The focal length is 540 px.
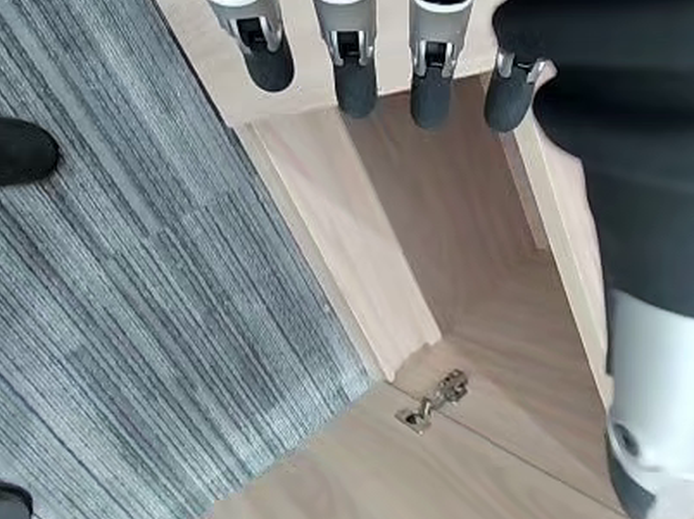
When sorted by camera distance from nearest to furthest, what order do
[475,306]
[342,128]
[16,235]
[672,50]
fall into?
1. [672,50]
2. [16,235]
3. [342,128]
4. [475,306]

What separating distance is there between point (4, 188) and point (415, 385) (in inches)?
20.51

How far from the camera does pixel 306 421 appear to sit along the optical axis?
0.77 metres

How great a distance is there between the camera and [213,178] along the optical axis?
0.66 metres

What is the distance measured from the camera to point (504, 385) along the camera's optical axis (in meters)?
0.64

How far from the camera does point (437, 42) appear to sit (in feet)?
0.50

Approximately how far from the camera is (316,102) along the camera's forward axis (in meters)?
0.46

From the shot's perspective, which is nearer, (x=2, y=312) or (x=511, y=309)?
(x=2, y=312)

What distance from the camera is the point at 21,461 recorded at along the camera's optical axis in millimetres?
600

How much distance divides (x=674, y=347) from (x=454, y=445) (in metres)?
0.59

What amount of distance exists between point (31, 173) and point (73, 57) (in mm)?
125

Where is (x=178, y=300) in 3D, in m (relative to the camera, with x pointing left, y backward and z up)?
(0.198, -0.659, -0.048)

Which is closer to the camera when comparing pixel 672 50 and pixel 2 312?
pixel 672 50

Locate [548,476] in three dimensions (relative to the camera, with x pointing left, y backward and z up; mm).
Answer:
(-200, -522, -216)

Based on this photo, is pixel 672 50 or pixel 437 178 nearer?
pixel 672 50

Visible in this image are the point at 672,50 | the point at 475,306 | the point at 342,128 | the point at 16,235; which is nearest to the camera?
the point at 672,50

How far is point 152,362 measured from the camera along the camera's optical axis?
25.72 inches

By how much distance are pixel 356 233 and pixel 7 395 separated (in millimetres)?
412

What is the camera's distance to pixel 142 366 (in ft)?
2.13

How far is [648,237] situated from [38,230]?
0.63 metres

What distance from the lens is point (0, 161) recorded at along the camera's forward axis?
54.5 cm

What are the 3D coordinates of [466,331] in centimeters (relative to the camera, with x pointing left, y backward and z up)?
(-17.4, -76.3, -10.4)

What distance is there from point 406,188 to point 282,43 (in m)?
0.56
